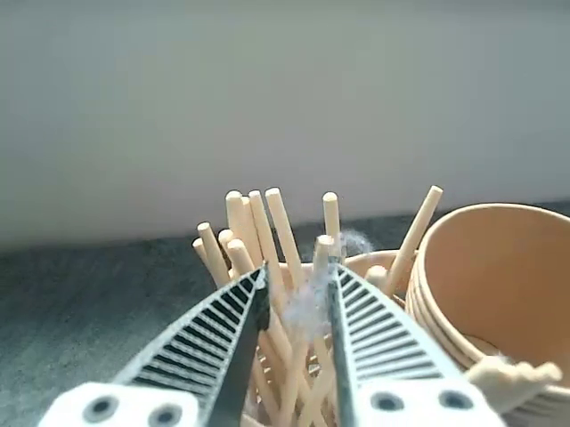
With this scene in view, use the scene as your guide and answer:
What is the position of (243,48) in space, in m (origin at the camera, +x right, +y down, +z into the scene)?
(-0.029, -0.119, 0.291)

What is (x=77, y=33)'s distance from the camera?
267mm

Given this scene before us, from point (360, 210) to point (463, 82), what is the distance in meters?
0.153

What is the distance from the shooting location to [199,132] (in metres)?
0.331

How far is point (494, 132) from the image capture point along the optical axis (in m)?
0.382

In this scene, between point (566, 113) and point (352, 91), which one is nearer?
point (352, 91)

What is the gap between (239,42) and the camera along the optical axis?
0.944 ft

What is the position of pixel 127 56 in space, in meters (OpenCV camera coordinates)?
(-0.109, -0.109, 0.282)

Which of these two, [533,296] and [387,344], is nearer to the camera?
[387,344]

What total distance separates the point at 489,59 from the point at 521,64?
3.1 cm

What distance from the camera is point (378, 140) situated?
36.8 centimetres

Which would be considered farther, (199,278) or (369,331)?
(199,278)

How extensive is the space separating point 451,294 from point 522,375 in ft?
0.279

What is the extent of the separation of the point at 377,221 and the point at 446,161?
3.55 inches

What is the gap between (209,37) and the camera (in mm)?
282

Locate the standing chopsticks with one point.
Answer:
[267,232]

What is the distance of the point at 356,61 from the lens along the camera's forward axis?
0.313m

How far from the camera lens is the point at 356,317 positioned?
4.03 inches

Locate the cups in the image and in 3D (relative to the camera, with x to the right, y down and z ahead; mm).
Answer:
[490, 275], at (89, 27, 175)
